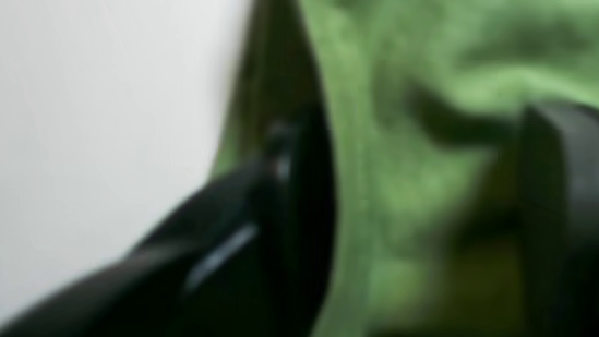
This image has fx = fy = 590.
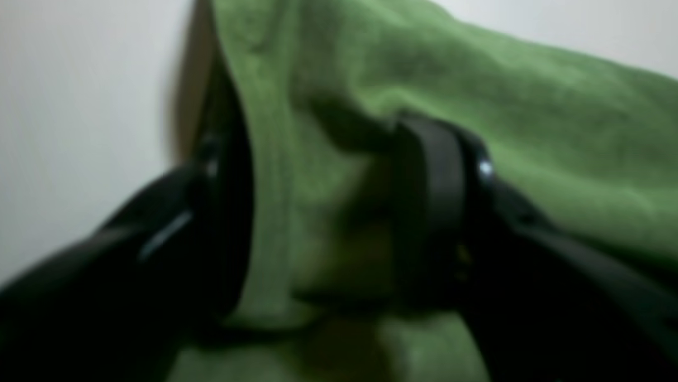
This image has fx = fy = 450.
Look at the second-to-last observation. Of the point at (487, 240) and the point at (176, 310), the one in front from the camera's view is the point at (176, 310).
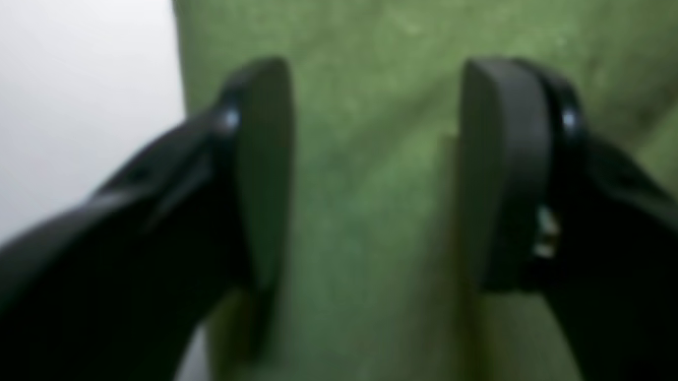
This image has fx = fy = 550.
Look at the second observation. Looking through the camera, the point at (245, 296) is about 10.5 cm away.
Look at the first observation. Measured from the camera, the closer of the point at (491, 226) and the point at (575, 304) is the point at (575, 304).
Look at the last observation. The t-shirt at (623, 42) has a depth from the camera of 13.0 cm.
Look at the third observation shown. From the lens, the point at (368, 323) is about 12.0 cm away.
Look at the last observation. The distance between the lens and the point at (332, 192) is 12.3 cm.
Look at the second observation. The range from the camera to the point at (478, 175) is 8.7 cm.
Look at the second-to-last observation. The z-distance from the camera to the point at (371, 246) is 11.6 cm.
